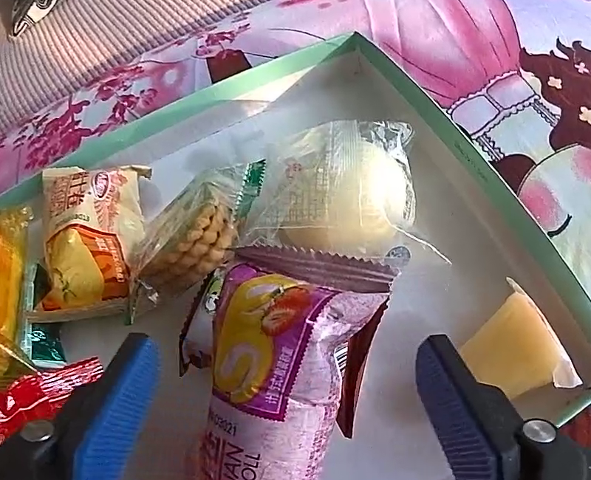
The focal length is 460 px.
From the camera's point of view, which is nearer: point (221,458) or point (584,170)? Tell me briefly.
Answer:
For point (221,458) versus point (584,170), closer to the camera is point (221,458).
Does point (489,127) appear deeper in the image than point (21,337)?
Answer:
yes
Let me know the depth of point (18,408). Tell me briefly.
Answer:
The camera is separated from point (18,408) by 133 mm.
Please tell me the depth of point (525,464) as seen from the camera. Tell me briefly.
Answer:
Point (525,464) is at a depth of 69 mm.
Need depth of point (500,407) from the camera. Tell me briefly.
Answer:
Point (500,407) appears at a camera distance of 82 mm.
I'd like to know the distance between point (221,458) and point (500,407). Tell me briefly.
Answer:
The distance of point (221,458) from point (500,407) is about 80 mm.
